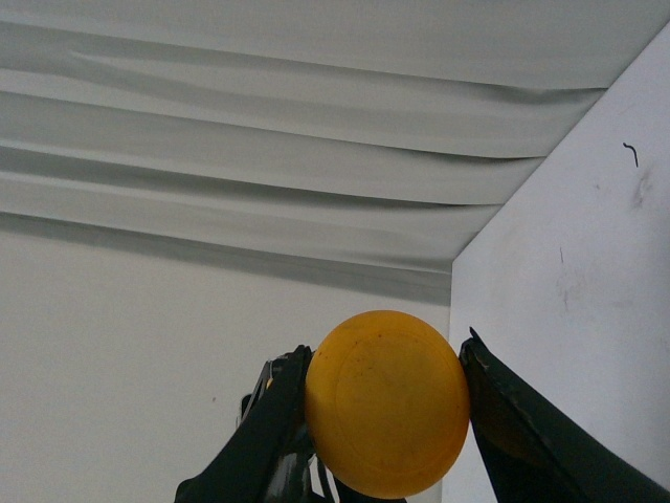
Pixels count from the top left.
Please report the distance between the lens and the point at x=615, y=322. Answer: 352 mm
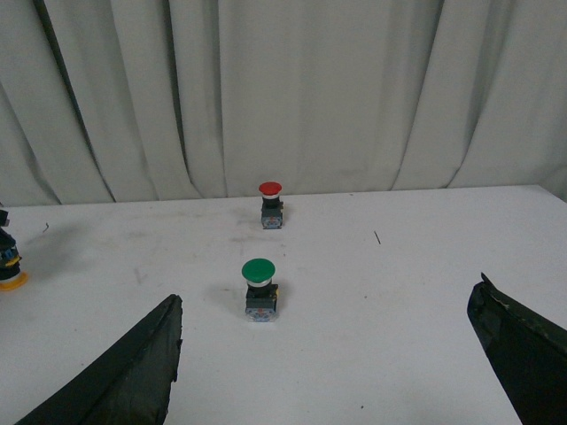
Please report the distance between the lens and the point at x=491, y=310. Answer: 91 mm
